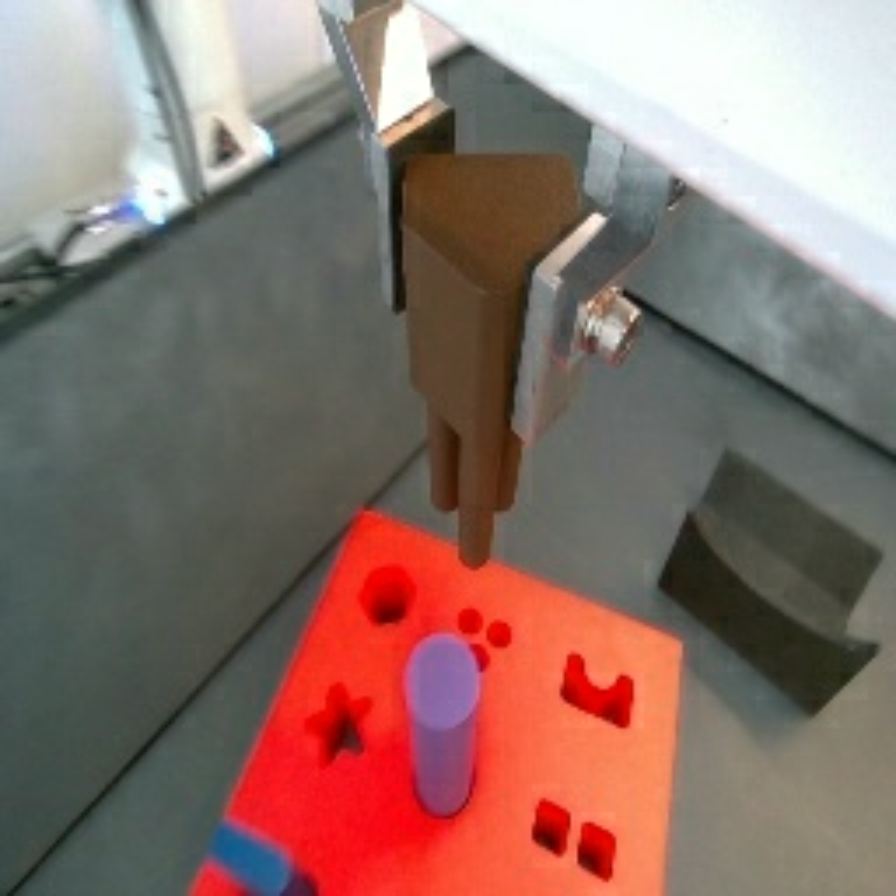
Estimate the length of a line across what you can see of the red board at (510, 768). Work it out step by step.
Physical span ≈ 22.9 cm
Edges: (288, 678), (667, 833)
Apparent span = √((667 - 288)² + (833 - 678)²) = 409 px
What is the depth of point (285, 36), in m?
0.89
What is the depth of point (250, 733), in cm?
37.3
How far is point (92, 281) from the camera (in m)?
0.35
